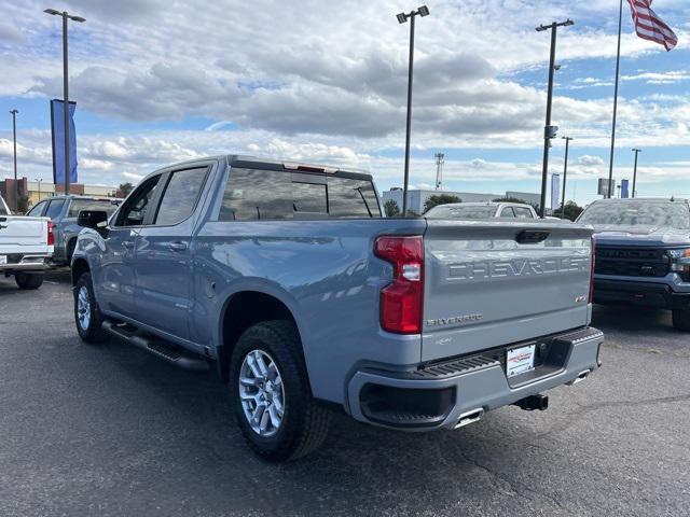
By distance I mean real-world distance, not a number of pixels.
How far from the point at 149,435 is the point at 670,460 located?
3.40m

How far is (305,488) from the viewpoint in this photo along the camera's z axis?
10.7ft

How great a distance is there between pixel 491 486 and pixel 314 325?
1.36 meters

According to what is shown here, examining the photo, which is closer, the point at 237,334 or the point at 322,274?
the point at 322,274

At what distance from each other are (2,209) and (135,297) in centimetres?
778

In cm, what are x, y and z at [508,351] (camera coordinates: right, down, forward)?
(91, 52, 328)

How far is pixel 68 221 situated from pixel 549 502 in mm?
11957

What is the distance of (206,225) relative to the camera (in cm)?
421

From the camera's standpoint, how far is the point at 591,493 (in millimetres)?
3242

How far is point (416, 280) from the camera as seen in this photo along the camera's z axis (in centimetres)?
281

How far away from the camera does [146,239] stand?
498cm

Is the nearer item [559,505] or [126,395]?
[559,505]

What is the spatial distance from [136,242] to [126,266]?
35 cm

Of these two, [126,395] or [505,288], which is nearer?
[505,288]

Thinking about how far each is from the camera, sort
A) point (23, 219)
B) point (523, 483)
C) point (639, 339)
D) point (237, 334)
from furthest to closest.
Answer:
1. point (23, 219)
2. point (639, 339)
3. point (237, 334)
4. point (523, 483)

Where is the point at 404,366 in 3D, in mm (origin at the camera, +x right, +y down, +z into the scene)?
(285, 515, 2797)

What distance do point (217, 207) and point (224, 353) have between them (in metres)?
1.06

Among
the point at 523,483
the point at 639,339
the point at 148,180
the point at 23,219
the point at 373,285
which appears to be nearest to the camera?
the point at 373,285

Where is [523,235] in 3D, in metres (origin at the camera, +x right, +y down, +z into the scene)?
(1.01, -0.13, 3.33)

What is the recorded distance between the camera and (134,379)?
5312mm

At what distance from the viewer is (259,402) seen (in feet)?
11.9

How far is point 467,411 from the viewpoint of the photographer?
2.92 m

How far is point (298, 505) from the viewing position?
10.1ft
